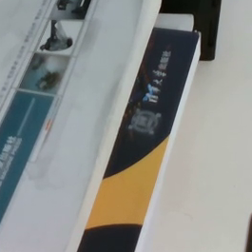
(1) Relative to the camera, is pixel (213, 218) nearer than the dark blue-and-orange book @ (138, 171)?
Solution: no
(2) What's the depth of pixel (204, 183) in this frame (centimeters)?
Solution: 35.3 cm from the camera.
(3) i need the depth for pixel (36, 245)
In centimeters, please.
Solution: Around 24.1 cm.
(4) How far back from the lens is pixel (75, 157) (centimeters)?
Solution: I'd estimate 26.3 cm.
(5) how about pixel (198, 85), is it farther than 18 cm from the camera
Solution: yes
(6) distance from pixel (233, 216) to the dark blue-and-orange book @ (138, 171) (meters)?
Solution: About 0.090 m.
